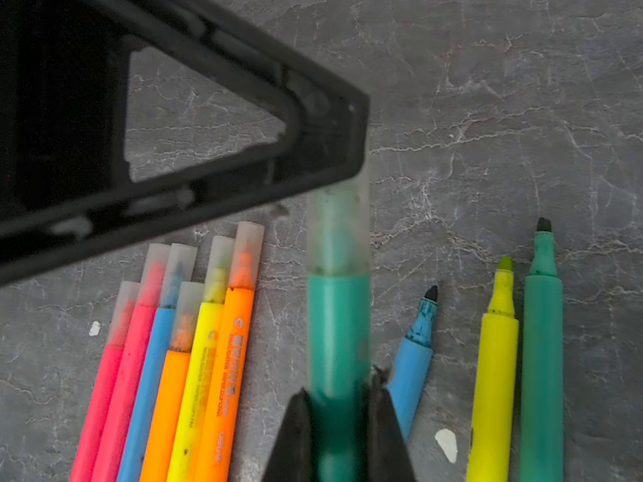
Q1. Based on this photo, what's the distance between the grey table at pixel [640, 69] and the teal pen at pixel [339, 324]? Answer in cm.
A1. 21cm.

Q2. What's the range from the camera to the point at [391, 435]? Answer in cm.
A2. 8cm.

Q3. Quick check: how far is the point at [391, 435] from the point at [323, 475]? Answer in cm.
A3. 2cm.

